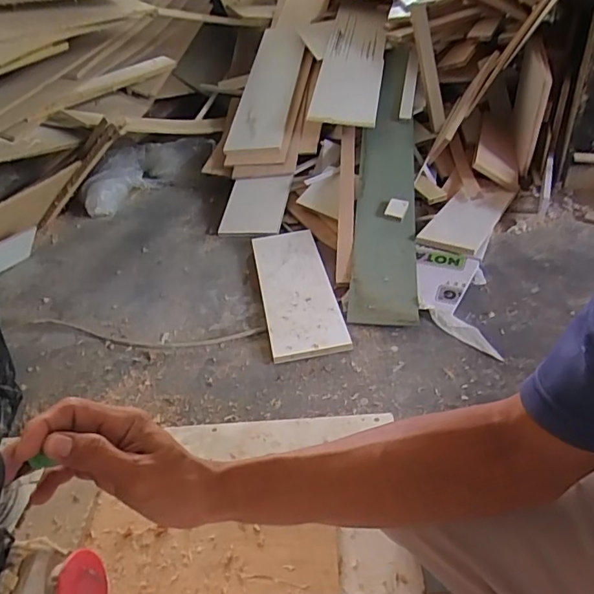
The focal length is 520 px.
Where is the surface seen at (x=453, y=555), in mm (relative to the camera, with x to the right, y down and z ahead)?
(137, 226, 452)

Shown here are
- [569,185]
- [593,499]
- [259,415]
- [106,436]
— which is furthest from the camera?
[569,185]

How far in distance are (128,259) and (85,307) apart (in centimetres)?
21.2

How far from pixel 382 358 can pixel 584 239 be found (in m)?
0.65

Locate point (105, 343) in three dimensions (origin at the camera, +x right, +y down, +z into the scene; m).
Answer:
(-0.438, 0.106, 1.186)

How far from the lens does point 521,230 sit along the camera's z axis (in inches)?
52.94

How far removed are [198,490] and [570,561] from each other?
0.29 meters

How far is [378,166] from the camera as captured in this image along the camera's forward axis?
1.48 metres

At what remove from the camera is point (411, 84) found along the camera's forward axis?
4.973 feet

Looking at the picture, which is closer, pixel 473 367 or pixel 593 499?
pixel 593 499

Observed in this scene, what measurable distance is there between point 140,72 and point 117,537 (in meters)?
1.47

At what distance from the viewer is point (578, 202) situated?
1449mm

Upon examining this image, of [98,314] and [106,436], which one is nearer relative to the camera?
[106,436]

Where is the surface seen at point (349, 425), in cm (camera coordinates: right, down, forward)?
(6.9, 16.7, 67.5)

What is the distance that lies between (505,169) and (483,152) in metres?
0.09

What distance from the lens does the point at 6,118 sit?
1.26m

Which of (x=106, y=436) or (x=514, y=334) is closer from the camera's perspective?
(x=106, y=436)

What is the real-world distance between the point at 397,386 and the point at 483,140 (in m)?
0.83

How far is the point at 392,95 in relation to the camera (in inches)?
58.77

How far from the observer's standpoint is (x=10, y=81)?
1.24 m

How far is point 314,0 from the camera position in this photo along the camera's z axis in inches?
73.18

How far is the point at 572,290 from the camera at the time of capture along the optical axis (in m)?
1.15

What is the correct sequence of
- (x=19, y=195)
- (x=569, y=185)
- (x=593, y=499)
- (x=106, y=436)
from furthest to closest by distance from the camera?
(x=569, y=185), (x=19, y=195), (x=593, y=499), (x=106, y=436)
